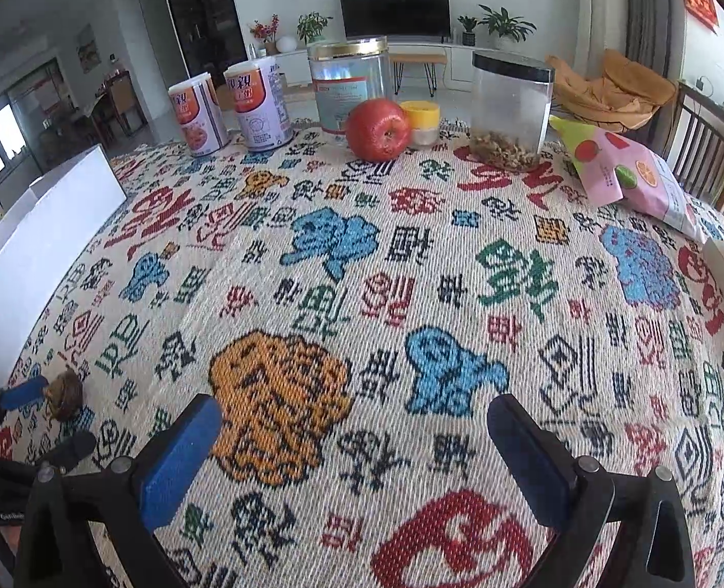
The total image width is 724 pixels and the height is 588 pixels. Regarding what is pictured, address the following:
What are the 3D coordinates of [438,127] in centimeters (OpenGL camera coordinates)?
(8.4, 18.1, -30.3)

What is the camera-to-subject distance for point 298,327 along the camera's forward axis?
0.604ft

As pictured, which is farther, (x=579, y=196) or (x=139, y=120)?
(x=139, y=120)

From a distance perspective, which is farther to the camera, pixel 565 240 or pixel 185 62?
pixel 185 62

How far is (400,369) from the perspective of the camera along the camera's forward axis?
16.2 centimetres

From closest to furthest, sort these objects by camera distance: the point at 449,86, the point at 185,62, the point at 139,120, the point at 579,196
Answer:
the point at 579,196, the point at 449,86, the point at 185,62, the point at 139,120

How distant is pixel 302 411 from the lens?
0.151 meters

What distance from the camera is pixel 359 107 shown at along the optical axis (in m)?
0.267

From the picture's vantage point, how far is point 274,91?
0.303 m

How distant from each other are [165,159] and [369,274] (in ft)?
1.500

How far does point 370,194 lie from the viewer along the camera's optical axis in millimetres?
264

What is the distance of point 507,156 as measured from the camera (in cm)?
27.1

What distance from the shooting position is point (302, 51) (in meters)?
2.076

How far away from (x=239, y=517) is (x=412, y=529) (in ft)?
0.271

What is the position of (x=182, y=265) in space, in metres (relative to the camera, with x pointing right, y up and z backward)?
(-0.151, 0.025, -0.236)

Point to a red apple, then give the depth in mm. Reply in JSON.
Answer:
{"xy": [377, 128], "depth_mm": 264}

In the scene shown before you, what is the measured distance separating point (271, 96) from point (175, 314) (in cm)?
26.8

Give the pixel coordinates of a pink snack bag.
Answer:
(630, 179)

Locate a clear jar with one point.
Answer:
(352,84)

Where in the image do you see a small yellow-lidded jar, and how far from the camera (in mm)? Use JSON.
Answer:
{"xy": [421, 123], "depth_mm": 291}

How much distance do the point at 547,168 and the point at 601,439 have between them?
27.9cm
